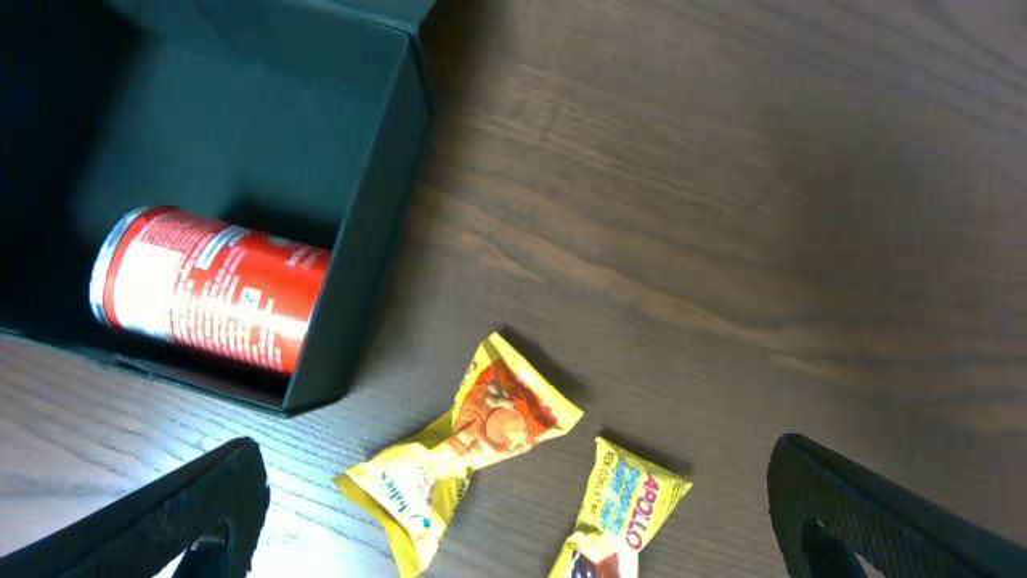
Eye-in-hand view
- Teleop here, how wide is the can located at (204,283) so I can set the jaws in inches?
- 2.4 inches
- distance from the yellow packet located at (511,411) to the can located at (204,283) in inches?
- 6.1 inches
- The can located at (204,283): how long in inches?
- 4.0 inches
